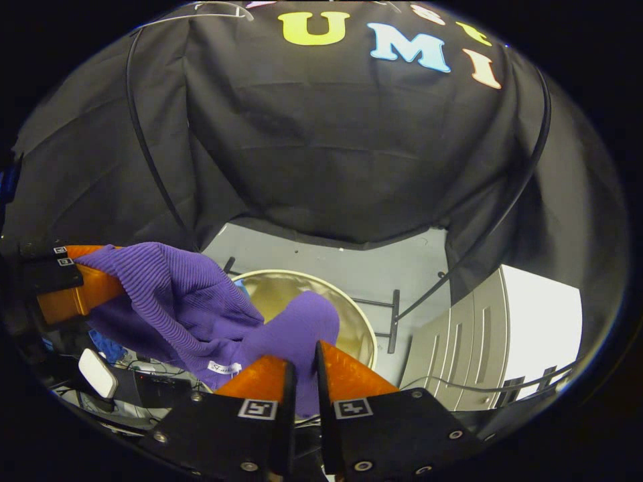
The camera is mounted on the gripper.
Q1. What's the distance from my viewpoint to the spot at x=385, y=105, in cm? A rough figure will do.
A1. 65

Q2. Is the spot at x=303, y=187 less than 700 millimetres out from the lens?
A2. nope

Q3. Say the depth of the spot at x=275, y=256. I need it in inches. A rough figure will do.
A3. 45

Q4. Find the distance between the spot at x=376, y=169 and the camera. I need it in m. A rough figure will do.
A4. 0.88

